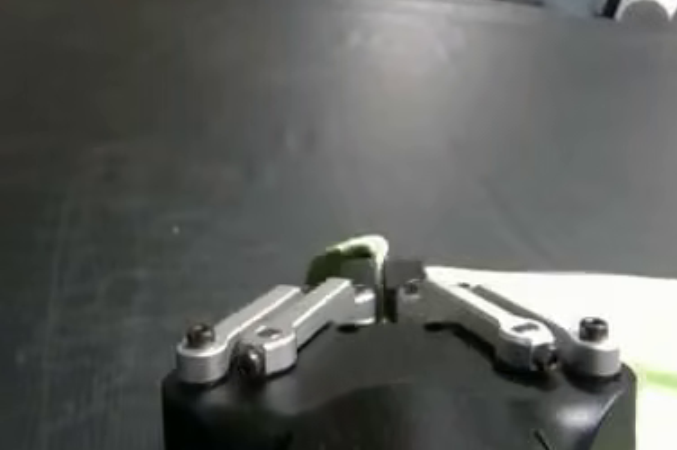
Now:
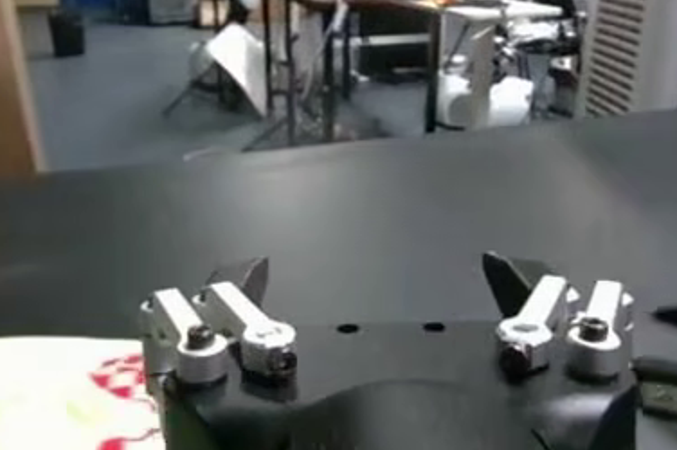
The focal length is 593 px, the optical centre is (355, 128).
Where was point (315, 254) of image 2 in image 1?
[662, 154]
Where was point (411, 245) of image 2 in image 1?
out of view
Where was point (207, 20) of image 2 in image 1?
out of view
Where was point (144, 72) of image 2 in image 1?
out of view
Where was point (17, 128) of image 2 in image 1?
out of view
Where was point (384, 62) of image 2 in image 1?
out of view
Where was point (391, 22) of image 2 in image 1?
out of view
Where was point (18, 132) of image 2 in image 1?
out of view
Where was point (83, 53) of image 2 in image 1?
out of view
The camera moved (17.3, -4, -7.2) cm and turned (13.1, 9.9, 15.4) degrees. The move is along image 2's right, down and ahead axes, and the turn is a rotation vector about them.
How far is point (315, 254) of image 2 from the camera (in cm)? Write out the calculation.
In image 1: (662, 154)
Lens distortion: small
Without the rotation = (662, 154) rotated by (-13.1, -9.9, -15.4) degrees = (561, 219)
Parallax in x = 561 - 315 = 246 px
Pixels from centre = 561 - 355 = 206 px
Depth = (focal length × move right - pixels from centre × move ahead) / parallax = (593 × 17.3 - 206 × (-7.2)) / 246 = (10258.9 - (-1483.2)) / 246 = 11742.1 / 246 = 47.7 cm
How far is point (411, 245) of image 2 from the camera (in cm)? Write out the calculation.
In image 1: out of view, so can't triangulate
Estimated depth ≈ 49.0 cm
